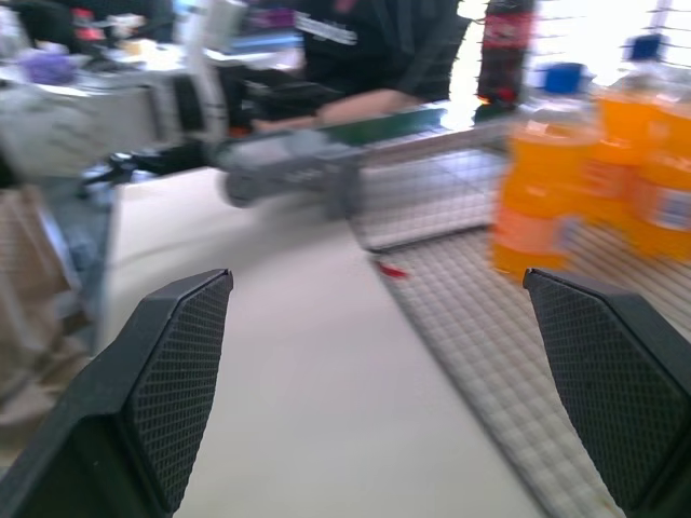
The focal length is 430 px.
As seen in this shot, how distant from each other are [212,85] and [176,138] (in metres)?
0.06

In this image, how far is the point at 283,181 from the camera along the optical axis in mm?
397

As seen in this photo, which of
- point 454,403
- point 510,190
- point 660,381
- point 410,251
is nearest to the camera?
point 660,381

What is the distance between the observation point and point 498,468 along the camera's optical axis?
0.714ft

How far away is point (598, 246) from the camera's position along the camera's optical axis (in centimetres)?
37.0

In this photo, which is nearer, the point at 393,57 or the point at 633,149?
the point at 633,149

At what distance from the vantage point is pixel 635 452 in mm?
65

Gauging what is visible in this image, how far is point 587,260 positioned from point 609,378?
0.33 m

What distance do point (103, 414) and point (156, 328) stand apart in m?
0.02

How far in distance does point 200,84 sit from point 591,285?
362 mm

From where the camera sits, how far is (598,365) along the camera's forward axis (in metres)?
0.07

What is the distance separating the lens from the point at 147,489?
6.2cm

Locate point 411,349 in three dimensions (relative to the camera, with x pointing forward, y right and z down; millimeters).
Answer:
(291, 49, 63)

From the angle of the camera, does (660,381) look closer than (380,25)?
Yes

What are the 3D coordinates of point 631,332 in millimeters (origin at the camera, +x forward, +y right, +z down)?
(68, 46, 12)

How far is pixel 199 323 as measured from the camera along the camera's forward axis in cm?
8.0

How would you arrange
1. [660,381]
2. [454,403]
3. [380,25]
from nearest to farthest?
1. [660,381]
2. [454,403]
3. [380,25]

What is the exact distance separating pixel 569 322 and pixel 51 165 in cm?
33.0

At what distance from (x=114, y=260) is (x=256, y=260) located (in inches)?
5.52

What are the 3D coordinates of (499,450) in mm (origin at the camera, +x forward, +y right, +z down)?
(226, 85, 104)

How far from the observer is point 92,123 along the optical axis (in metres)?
0.31

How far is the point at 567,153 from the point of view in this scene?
11.09 inches

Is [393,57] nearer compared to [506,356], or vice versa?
[506,356]
